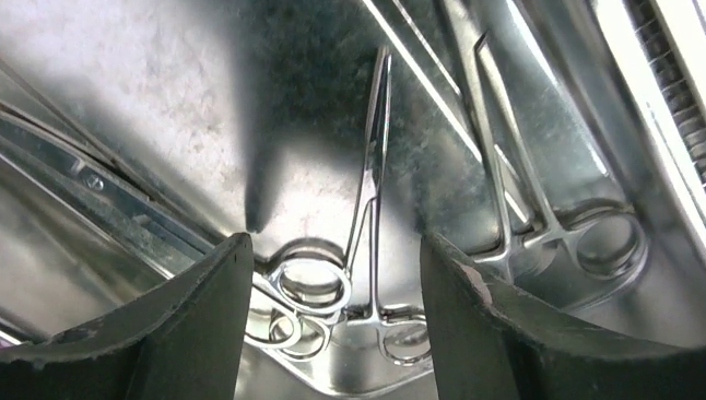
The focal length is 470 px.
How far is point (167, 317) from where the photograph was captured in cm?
8.2

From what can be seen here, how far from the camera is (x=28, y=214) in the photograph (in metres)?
0.15

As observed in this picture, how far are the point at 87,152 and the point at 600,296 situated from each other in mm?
181

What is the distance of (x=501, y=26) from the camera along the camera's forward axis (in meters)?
0.12

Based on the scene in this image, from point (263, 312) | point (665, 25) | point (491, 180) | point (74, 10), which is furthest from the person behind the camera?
point (263, 312)

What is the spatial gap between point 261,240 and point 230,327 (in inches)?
1.95

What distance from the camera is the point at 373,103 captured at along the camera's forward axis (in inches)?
5.24

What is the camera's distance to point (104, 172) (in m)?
0.15

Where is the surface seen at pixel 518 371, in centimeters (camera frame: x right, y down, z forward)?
(2.3, 2.4, 6.7)

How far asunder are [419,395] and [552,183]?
0.11 m

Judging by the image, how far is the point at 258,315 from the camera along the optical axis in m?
0.18

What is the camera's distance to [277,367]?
198 millimetres

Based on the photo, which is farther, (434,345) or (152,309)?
(434,345)

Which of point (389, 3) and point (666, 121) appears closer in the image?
point (666, 121)

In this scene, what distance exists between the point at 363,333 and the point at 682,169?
0.420 feet

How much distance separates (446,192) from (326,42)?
0.06m

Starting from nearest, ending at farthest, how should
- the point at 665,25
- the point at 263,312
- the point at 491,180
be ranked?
1. the point at 665,25
2. the point at 491,180
3. the point at 263,312

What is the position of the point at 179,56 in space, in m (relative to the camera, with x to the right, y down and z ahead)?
(-0.047, -0.039, 0.125)

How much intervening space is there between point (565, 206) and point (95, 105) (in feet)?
0.48

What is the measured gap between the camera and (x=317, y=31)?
4.78 inches

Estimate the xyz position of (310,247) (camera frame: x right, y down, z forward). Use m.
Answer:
(-0.015, 0.016, 0.164)

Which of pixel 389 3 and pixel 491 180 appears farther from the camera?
pixel 491 180

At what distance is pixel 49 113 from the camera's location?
0.443ft
